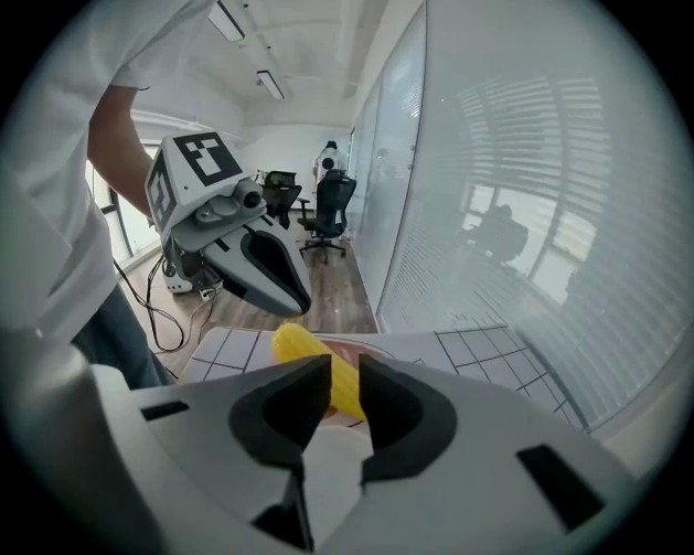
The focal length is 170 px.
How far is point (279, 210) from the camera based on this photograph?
153.5cm

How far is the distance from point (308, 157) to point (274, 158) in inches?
30.13

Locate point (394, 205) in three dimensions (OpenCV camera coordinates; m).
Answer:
(0.310, -0.467, 1.012)

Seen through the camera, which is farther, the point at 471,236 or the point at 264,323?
the point at 264,323

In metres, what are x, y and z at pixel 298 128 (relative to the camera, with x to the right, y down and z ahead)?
(-1.090, -3.366, 2.910)

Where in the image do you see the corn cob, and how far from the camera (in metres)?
(298, 345), 0.179 metres

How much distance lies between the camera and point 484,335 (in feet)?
0.858

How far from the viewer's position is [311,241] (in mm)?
2231

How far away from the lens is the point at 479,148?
1.124ft

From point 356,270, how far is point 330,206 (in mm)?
803

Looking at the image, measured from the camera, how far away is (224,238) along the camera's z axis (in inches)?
4.85

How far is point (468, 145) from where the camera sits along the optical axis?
1.250 ft

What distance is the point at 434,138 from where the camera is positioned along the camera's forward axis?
0.547 metres

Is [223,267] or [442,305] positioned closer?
[223,267]

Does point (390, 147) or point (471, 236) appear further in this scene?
point (390, 147)

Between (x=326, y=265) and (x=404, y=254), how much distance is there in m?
1.240

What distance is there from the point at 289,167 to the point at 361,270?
9.814 ft

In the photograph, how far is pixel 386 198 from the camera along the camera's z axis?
1.160 meters
